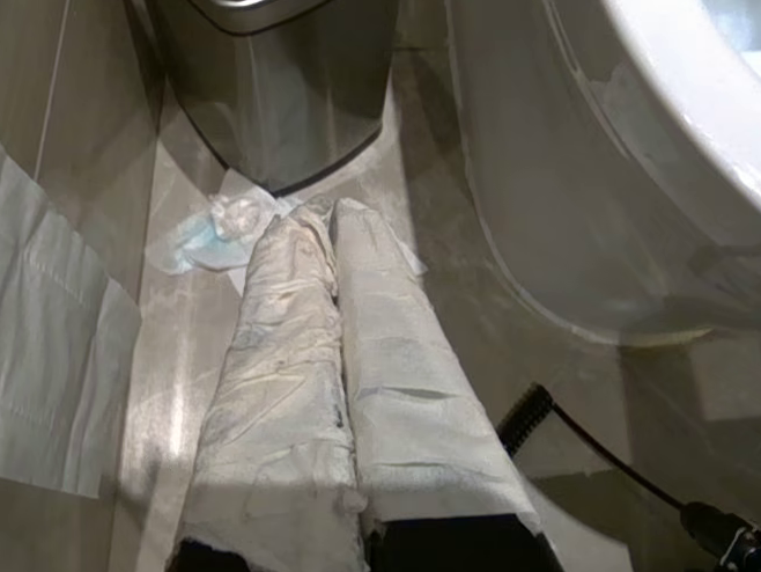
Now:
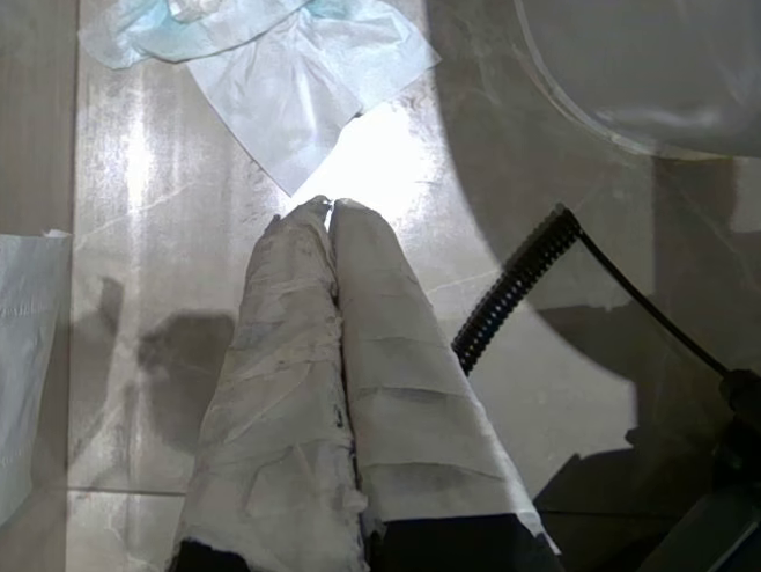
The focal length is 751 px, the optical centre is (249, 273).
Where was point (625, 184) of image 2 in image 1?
[588, 367]
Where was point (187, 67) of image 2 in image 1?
[227, 274]
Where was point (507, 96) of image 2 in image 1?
[482, 297]
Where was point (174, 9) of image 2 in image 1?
[219, 231]
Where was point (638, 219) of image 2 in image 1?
[604, 396]
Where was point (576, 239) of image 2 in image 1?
[550, 410]
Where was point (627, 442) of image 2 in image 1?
out of view
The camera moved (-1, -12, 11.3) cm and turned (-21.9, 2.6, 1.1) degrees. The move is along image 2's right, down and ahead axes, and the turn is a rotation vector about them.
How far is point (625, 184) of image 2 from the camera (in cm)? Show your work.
In image 1: (588, 367)
Lens distortion: small
Without the rotation = (588, 367) rotated by (21.9, -2.6, -1.1) degrees = (555, 70)
Disparity in y = 70 - 184 = -114 px
Pixels from centre = 70 - 273 = -203 px
Depth = (focal length * move down - pixels from centre * move ahead) / disparity = (751 * (-12) - (-203) * 11.3) / (-114) = (-9012 - (-2293.9)) / (-114) = -6718.1 / (-114) = 58.9 cm
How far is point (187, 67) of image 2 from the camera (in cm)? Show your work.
In image 1: (227, 274)
Lens distortion: small
Without the rotation = (227, 274) rotated by (21.9, -2.6, -1.1) degrees = (186, -27)
Disparity in y = -27 - 67 = -94 px
Pixels from centre = -27 - 273 = -300 px
Depth = (focal length * move down - pixels from centre * move ahead) / disparity = (751 * (-12) - (-300) * 11.3) / (-94) = (-9012 - (-3390)) / (-94) = -5622 / (-94) = 59.8 cm
